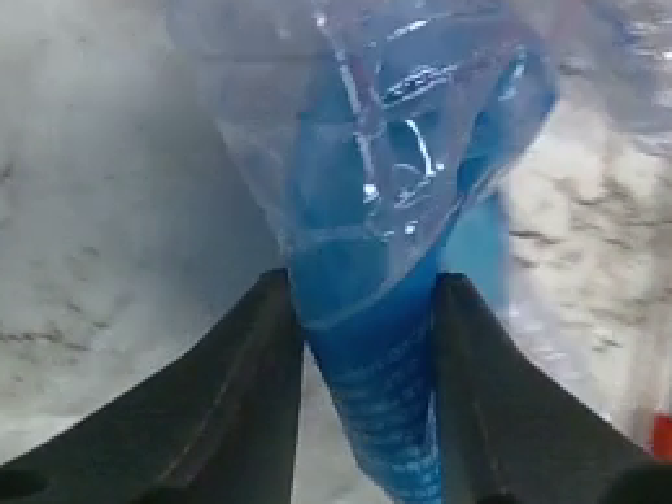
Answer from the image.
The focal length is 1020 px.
Judging by eye, the surface at (351, 144) is 13.5 cm from the camera.
Judging by eye, the surface at (590, 102) is 24.5 cm from the camera.
Judging by eye, the surface at (291, 22) is 13.5 cm from the camera.
Judging by eye, the surface at (408, 492) is 16.1 cm from the camera.
Judging by eye, the surface at (221, 427) is 9.1 cm from the camera.
